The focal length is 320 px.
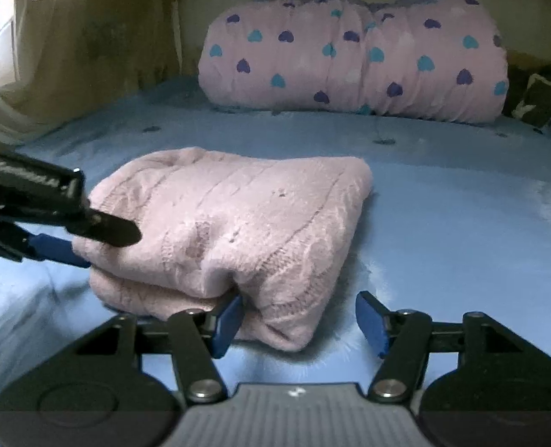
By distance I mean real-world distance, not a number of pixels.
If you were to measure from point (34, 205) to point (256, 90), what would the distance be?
783 millimetres

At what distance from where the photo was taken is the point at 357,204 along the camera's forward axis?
0.706ft

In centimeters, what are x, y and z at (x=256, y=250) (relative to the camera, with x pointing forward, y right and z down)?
(14.2, -0.9, 1.2)

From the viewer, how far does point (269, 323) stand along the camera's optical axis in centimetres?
14.6

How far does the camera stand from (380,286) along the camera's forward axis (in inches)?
8.55

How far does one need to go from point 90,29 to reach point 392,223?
52.39 inches

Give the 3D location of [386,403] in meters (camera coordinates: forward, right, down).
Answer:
(0.052, 0.022, 0.036)

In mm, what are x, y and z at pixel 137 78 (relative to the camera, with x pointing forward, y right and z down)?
(1285, -666, -685)

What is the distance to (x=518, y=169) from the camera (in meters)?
0.410

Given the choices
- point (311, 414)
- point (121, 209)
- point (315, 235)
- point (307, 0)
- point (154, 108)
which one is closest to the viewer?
point (311, 414)

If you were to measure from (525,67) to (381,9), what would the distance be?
2.194 feet

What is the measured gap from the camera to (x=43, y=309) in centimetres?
20.3

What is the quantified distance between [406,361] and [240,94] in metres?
0.888

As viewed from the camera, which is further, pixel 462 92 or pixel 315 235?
pixel 462 92

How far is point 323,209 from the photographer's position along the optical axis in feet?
0.589

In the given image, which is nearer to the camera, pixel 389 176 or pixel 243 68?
pixel 389 176

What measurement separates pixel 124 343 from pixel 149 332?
13 millimetres

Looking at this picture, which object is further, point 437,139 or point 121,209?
point 437,139

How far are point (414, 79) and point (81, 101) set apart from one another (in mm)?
1184

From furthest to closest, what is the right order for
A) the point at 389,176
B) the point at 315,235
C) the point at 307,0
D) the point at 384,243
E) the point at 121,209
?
1. the point at 307,0
2. the point at 389,176
3. the point at 384,243
4. the point at 121,209
5. the point at 315,235

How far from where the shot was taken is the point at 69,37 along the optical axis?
0.845m

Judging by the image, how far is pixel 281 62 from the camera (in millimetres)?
746

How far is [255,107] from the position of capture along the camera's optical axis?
869 mm
